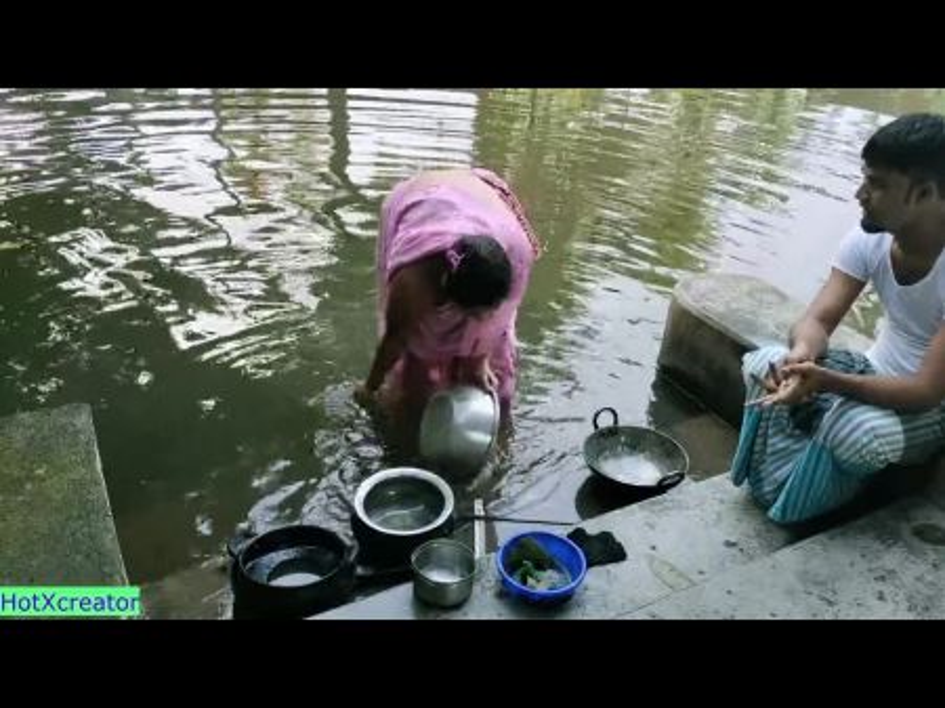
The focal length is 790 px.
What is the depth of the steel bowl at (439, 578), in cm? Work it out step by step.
Opposite edges: (443, 537), (443, 610)
Real span ≈ 27.0 cm
Apparent span = 610 − 537 = 73 px
Depth = focal length × real span / apparent span = 790 × 27.0 / 73 = 292.2 cm
